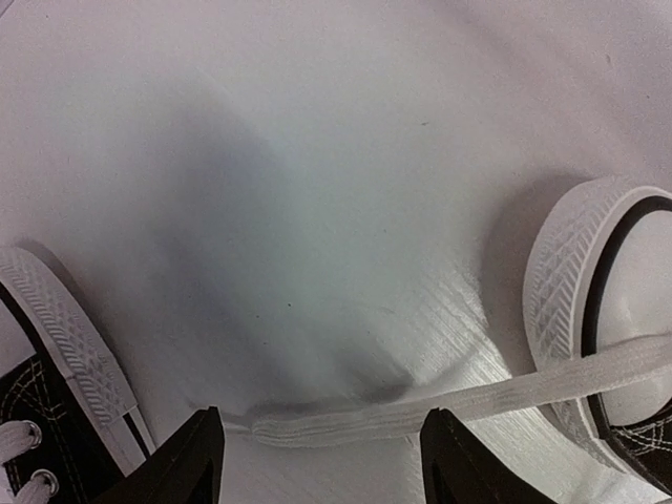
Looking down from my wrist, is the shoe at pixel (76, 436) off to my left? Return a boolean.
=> true
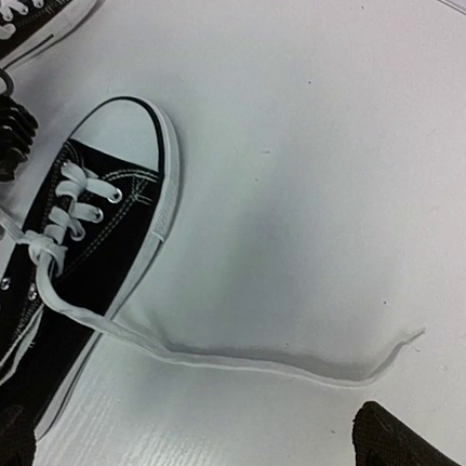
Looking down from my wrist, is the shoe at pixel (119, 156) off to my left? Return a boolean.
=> true
